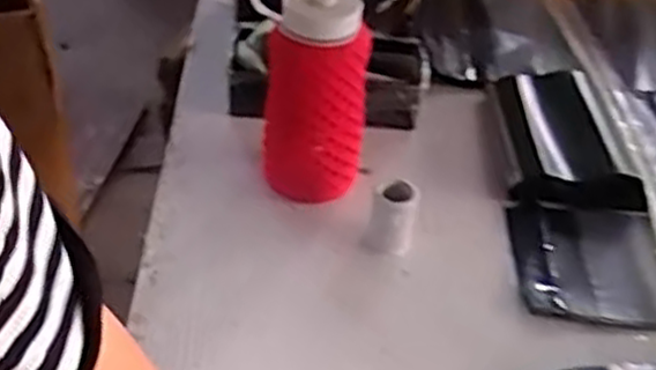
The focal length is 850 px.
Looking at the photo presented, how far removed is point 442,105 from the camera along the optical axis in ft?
3.43

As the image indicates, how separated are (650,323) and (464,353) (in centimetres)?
17.2

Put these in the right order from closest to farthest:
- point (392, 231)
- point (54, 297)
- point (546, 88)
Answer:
point (54, 297)
point (392, 231)
point (546, 88)

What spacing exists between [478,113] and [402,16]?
8.51 inches

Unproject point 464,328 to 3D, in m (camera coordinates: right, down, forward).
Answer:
(0.119, 0.126, 0.743)

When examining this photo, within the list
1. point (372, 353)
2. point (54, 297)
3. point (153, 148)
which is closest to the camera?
point (54, 297)

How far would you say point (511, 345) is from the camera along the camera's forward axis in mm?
731

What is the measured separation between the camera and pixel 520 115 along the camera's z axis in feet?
3.26

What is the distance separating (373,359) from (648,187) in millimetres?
359

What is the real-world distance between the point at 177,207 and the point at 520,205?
13.91 inches

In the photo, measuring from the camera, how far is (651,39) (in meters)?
1.24

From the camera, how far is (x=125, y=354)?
374mm

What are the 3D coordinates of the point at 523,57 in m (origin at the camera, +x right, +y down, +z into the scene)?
(0.246, -0.161, 1.080)

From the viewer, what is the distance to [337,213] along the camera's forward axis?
0.87m

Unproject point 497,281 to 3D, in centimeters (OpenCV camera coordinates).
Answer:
(15.7, 9.0, 79.4)

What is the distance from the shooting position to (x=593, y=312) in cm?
76.4

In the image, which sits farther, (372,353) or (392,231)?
(392,231)

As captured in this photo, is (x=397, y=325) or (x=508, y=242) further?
(x=508, y=242)

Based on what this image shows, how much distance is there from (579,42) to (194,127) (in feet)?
1.80

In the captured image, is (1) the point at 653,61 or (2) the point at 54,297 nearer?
(2) the point at 54,297

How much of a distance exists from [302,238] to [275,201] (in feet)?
0.20

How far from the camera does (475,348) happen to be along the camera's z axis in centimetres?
72.6

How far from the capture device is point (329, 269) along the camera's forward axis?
0.81 m
